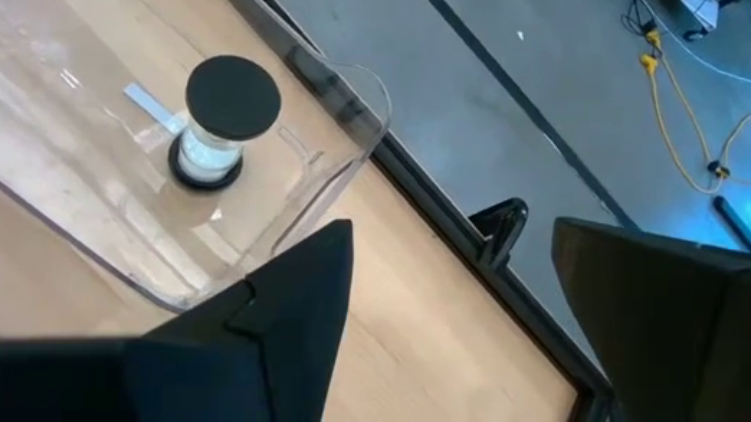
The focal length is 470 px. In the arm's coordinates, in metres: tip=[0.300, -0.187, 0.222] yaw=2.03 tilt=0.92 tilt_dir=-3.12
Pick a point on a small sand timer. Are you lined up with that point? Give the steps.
Small sand timer: at (233, 92)
Where the gripper would land if it went straight down: (250, 329)
Offset right in the image ~ -0.046 m
Offset up in the image ~ 0.104 m
Image right, in the arm's axes = (cos(yaw), sin(yaw)) = (cos(2.03), sin(2.03)) = (-0.443, 0.896)
Image up, in the arm's axes = (-sin(yaw), cos(yaw)) = (-0.896, -0.443)
Move = offset right * image right + offset up * image up = -0.046 * (-0.443, 0.896) + 0.104 * (-0.896, -0.443) = (-0.073, -0.087) m
Target = tip + move = (0.300, -0.187) + (-0.073, -0.087) = (0.227, -0.274) m
Distance to move = sqrt((-0.073)**2 + (-0.087)**2) = 0.114 m
Lined up (within 0.02 m)? 0.114 >= 0.02, so no
